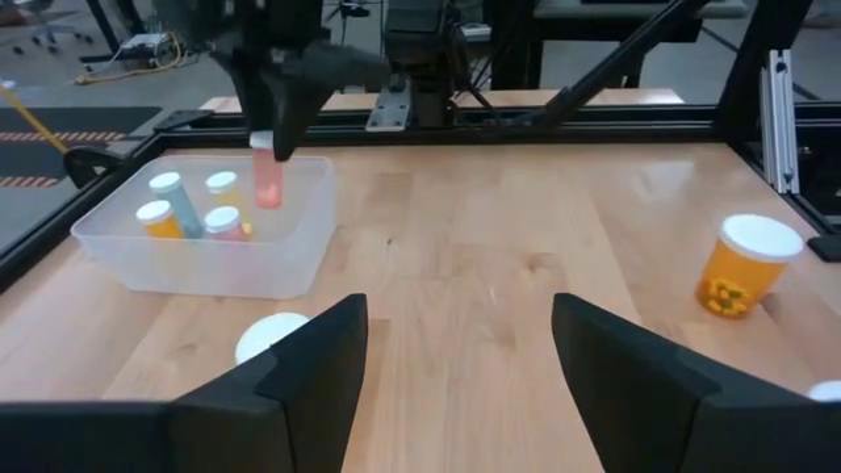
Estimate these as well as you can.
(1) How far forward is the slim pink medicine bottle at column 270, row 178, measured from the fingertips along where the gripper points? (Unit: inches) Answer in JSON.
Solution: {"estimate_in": 9.6}
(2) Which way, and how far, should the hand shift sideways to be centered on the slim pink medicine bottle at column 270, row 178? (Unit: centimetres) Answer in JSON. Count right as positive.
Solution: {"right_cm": -13.6}
